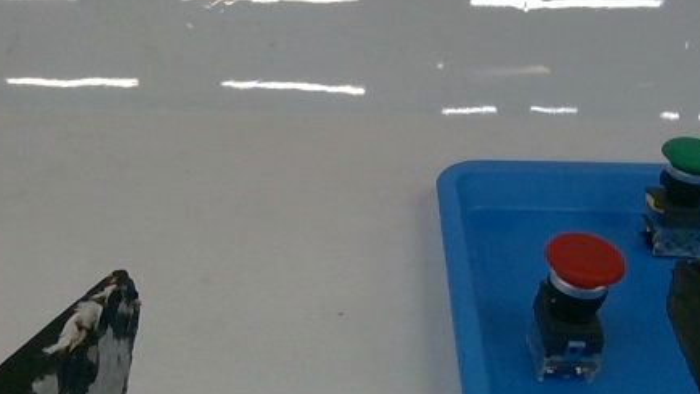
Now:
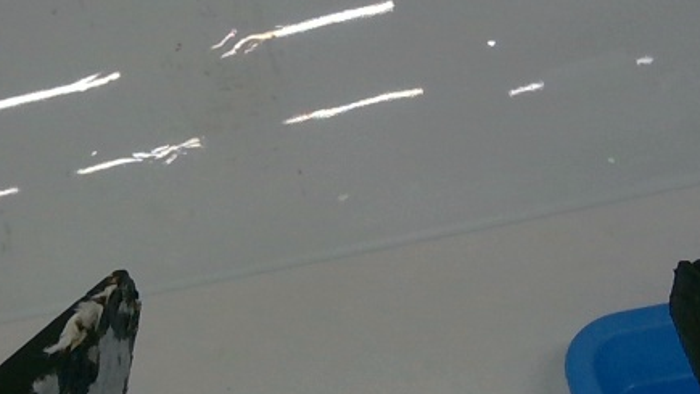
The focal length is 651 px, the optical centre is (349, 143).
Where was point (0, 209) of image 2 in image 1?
[15, 17]
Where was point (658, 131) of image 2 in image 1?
[543, 79]
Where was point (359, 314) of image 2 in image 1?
[297, 150]
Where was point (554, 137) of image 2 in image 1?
[469, 65]
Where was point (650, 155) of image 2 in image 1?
[533, 95]
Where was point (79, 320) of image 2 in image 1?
on the gripper
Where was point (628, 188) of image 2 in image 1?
[511, 116]
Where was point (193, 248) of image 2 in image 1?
[172, 86]
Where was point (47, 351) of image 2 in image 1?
on the gripper
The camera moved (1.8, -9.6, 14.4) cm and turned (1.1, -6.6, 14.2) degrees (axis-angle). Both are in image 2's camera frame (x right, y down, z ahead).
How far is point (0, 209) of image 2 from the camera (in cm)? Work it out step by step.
Same point in image 1: (15, 17)
Lens distortion: small
With the camera's turn undone = (15, 17) rotated by (-1.1, 6.6, -14.2) degrees = (87, 108)
Shift in y = 108 - 209 = -101 px
Pixels from centre = 108 - 143 = -35 px
Depth = (focal length * move down - pixels from centre * move ahead) / shift = (651 * (-9.6) - (-35) * 14.4) / (-101) = (-6249.6 - (-504)) / (-101) = -5745.6 / (-101) = 56.9 cm
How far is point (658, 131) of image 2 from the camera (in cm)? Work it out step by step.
Same point in image 1: (543, 79)
Lens distortion: small
With the camera's turn undone = (543, 79) rotated by (-1.1, 6.6, -14.2) degrees = (605, 32)
Shift in y = 32 - 131 = -99 px
Pixels from centre = 32 - 143 = -111 px
Depth = (focal length * move down - pixels from centre * move ahead) / shift = (651 * (-9.6) - (-111) * 14.4) / (-99) = (-6249.6 - (-1598.4)) / (-99) = -4651.2 / (-99) = 47.0 cm
